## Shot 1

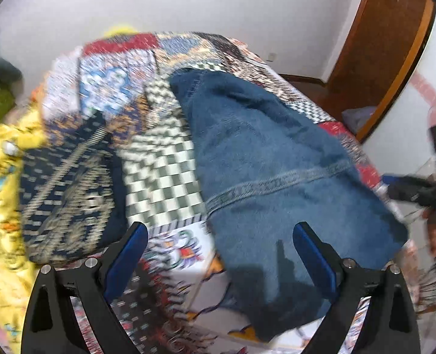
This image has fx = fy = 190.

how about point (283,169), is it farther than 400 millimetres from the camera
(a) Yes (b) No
b
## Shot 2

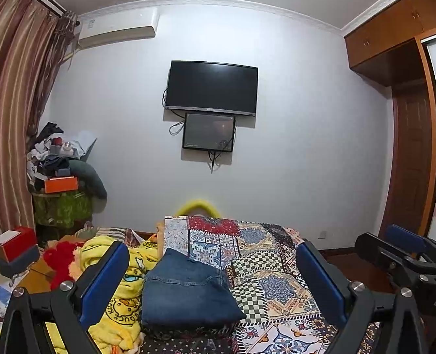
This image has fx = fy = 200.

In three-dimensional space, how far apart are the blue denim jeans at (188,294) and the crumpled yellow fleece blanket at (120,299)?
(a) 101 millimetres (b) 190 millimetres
b
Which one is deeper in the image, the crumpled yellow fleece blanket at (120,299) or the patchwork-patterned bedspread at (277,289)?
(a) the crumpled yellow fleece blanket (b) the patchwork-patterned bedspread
b
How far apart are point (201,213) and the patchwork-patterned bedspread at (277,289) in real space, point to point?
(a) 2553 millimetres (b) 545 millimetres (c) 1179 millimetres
c
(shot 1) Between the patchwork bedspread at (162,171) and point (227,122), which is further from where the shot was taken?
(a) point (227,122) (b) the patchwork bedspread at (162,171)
b
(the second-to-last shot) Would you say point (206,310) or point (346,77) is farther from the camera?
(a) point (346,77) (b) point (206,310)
a
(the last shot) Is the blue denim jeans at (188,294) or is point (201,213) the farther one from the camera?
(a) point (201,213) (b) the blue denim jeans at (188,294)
a
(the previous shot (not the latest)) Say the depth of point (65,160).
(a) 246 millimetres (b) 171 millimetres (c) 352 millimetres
a
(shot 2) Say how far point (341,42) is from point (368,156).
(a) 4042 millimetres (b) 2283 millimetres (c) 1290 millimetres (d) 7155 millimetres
c
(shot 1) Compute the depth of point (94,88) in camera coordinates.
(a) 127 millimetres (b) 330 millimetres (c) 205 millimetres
b
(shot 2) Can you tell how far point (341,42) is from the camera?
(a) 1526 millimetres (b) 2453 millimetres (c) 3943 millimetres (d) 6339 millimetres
a
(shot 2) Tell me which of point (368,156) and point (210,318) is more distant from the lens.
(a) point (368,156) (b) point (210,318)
a
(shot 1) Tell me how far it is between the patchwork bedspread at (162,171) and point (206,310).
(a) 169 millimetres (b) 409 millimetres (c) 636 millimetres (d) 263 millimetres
a
